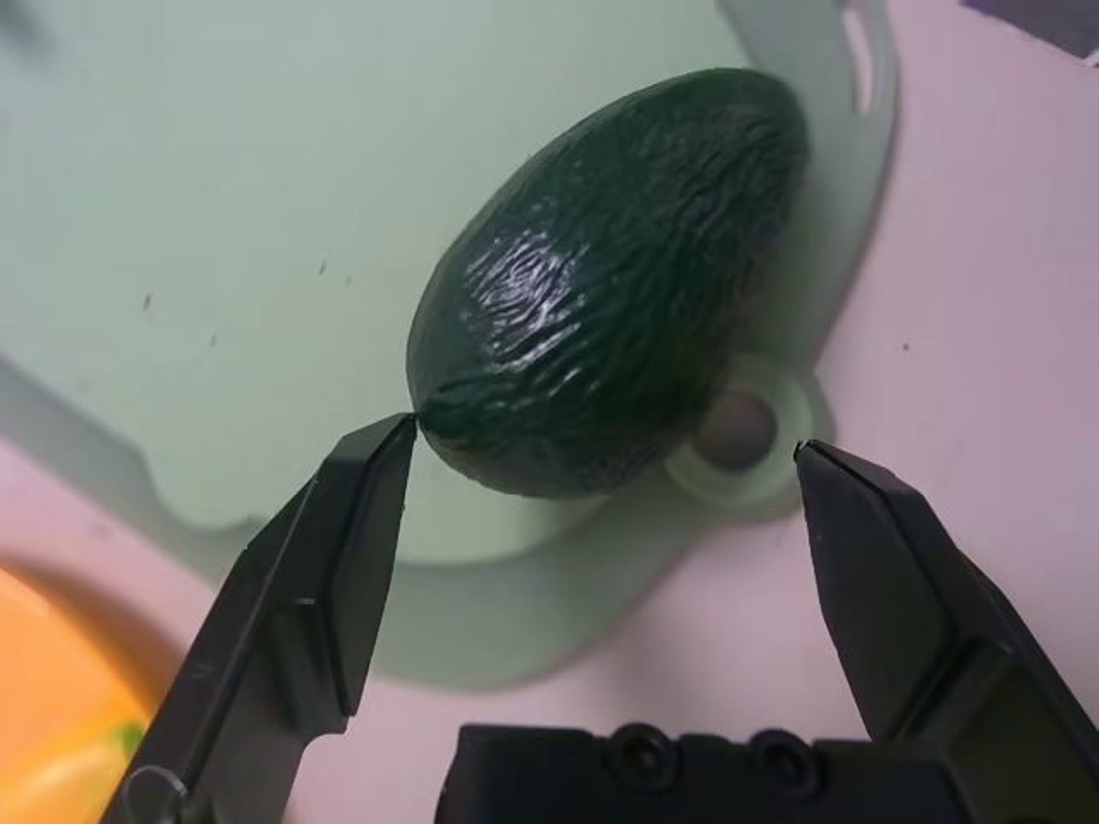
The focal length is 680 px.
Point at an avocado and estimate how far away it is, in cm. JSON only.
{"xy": [577, 321], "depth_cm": 10.8}
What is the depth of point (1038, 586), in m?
0.156
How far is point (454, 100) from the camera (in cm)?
16.7
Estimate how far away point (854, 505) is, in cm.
10.4
